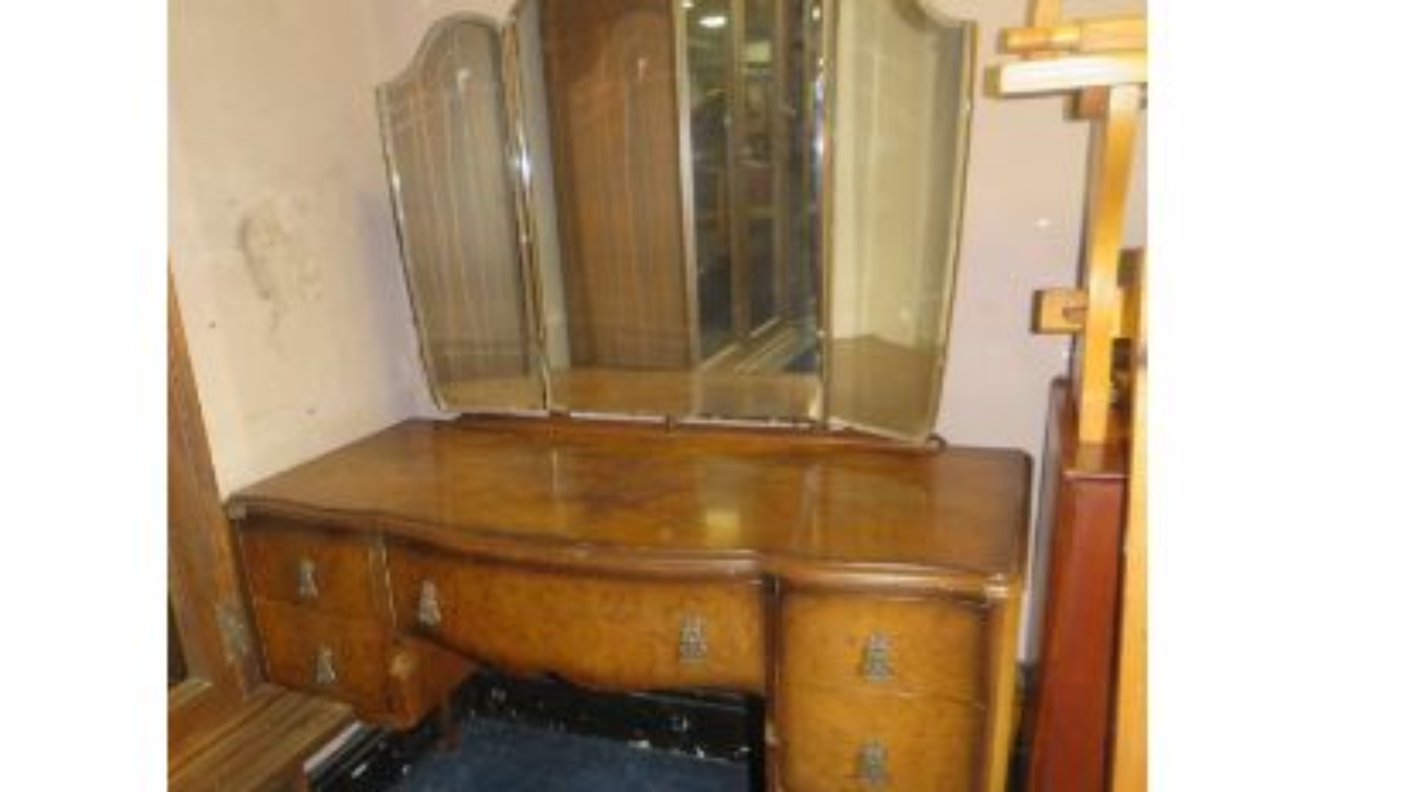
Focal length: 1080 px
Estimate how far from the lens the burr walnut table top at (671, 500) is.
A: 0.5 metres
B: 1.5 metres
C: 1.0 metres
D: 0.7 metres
B
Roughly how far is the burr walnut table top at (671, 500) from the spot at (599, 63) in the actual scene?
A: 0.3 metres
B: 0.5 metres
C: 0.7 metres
C
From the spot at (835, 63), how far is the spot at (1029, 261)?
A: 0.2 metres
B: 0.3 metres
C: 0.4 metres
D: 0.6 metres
C
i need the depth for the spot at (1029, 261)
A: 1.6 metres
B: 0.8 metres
A
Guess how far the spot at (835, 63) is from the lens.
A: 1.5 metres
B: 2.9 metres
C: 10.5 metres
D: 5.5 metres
A
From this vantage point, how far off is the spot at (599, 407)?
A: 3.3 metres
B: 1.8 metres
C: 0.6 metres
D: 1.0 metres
B
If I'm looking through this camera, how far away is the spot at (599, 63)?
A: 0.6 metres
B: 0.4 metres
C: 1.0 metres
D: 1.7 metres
D
